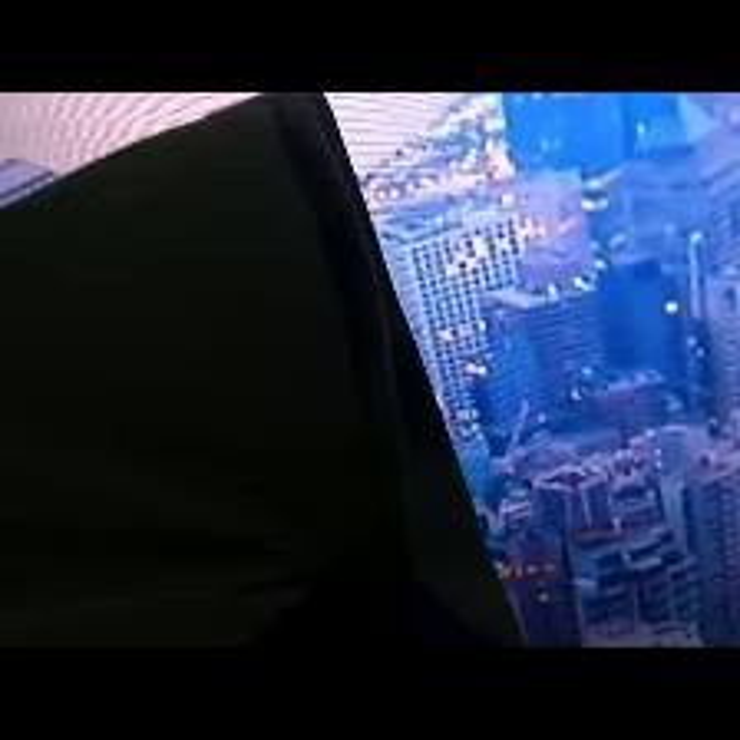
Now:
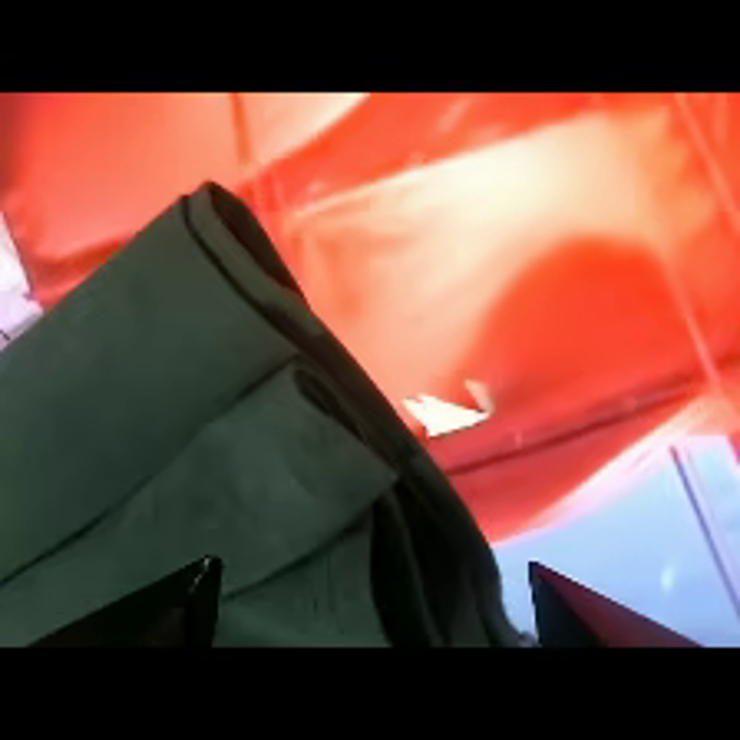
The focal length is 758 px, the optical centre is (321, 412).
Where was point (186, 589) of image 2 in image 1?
on the gripper
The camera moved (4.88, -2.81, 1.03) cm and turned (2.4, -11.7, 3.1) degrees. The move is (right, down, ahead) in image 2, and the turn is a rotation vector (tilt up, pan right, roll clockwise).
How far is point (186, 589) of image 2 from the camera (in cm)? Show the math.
In image 1: it moves with the camera, so can't triangulate
Estimated depth ≈ 14.0 cm
